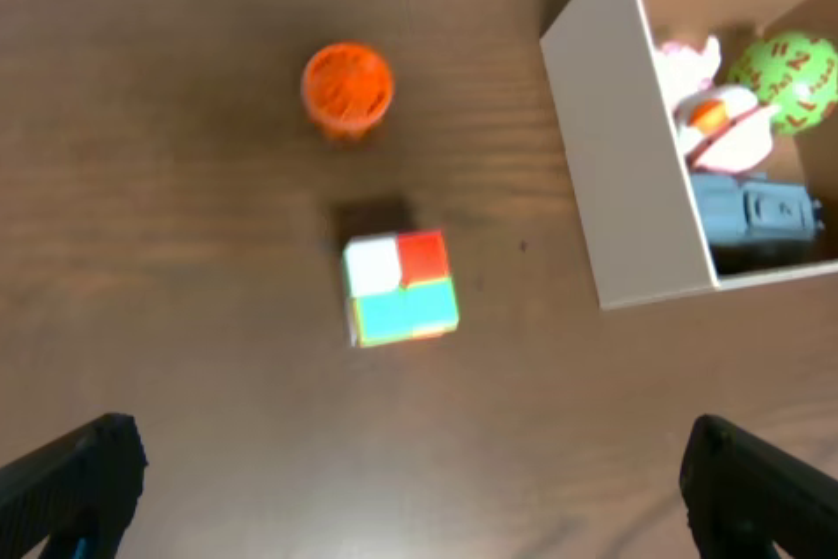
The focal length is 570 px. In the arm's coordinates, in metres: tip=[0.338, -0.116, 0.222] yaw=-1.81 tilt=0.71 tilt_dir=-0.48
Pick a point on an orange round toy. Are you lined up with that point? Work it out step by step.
Orange round toy: at (346, 83)
Where the gripper would land, going straight down: (315, 399)
Gap right in the picture: about 0.008 m
Gap up in the picture: about 0.177 m
Picture right, in the arm's axes = (cos(yaw), sin(yaw)) = (cos(-1.81), sin(-1.81)) = (-0.237, -0.972)
Picture up, in the arm's axes = (-sin(yaw), cos(yaw)) = (0.972, -0.237)
Move = gap right * picture right + gap up * picture up = 0.008 * (-0.237, -0.972) + 0.177 * (0.972, -0.237) = (0.170, -0.050) m
Target = tip + move = (0.338, -0.116) + (0.170, -0.050) = (0.508, -0.166) m
Length of the move = sqrt(0.170^2 + (-0.050)^2) = 0.177 m
Lined up (within 0.02 m)? 0.177 >= 0.02, so no
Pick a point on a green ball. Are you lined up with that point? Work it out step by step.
Green ball: at (791, 67)
Where the gripper would land, going straight down: (315, 399)
Gap right in the picture: about 0.278 m
Gap up in the picture: about 0.201 m
Picture right, in the arm's axes = (cos(yaw), sin(yaw)) = (cos(-1.81), sin(-1.81)) = (-0.237, -0.972)
Picture up, in the arm's axes = (-sin(yaw), cos(yaw)) = (0.972, -0.237)
Move = gap right * picture right + gap up * picture up = 0.278 * (-0.237, -0.972) + 0.201 * (0.972, -0.237) = (0.129, -0.318) m
Target = tip + move = (0.338, -0.116) + (0.129, -0.318) = (0.467, -0.434) m
Length of the move = sqrt(0.129^2 + (-0.318)^2) = 0.343 m
Lined up (within 0.02 m)? 0.343 >= 0.02, so no
